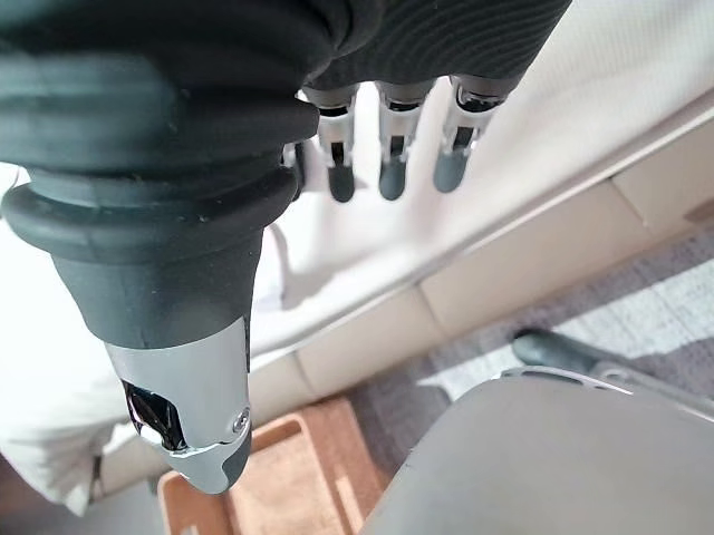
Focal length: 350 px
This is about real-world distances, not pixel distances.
the spot at (572, 216)–the spot at (349, 236) distance = 0.19 m
farther of the spot at (204, 282) and the spot at (625, 52) = the spot at (625, 52)
line length the spot at (403, 18) to the spot at (625, 52) = 0.24 m
depth of the spot at (192, 338) = 0.07 m
measured depth of the spot at (572, 216) = 0.31 m
greater camera distance (the spot at (403, 18), the spot at (349, 236)) = the spot at (349, 236)
direct distance the spot at (204, 282)–the spot at (165, 328) = 0.01 m
camera-to-spot at (165, 328) distance = 0.06 m
